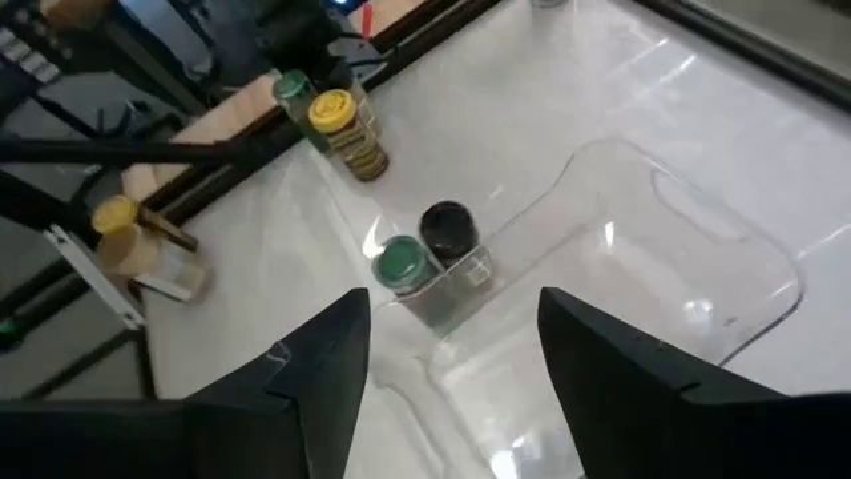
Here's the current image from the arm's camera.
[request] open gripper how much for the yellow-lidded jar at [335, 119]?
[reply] 0.041m
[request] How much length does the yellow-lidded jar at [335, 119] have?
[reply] 0.110m
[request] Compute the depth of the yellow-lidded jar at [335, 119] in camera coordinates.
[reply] 0.435m
